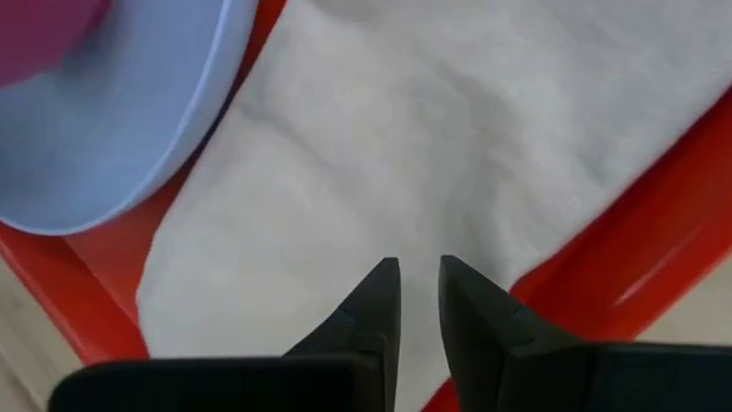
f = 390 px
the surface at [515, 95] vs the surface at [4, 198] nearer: surface at [515, 95]
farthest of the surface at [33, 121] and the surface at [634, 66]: surface at [33, 121]
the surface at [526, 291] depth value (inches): 4.8
